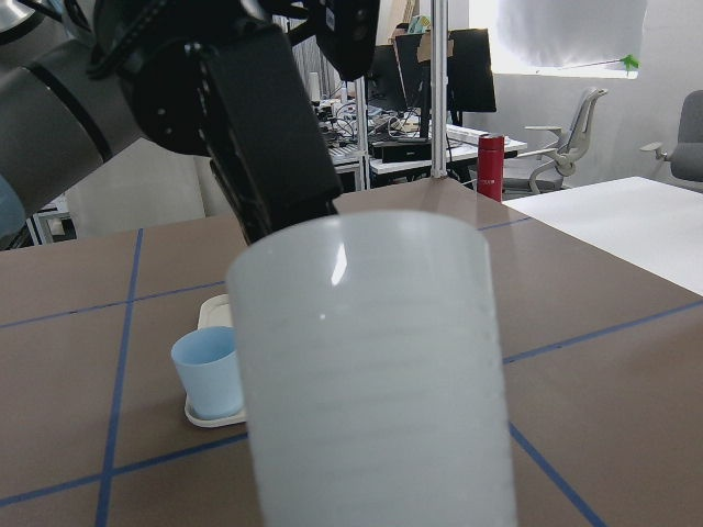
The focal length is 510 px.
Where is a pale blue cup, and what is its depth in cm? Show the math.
Location: (203, 354)
Opposite edges: (200, 329), (213, 418)
Apparent size = √((213 - 200)² + (418 - 329)²) = 90 px
Actual size ≈ 10.0 cm
Depth = focal length × actual size / apparent size = 510 × 10.0 / 90 = 56.7 cm
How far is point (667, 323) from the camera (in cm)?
67.3
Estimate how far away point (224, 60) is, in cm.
19.6
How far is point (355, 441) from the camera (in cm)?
13.1
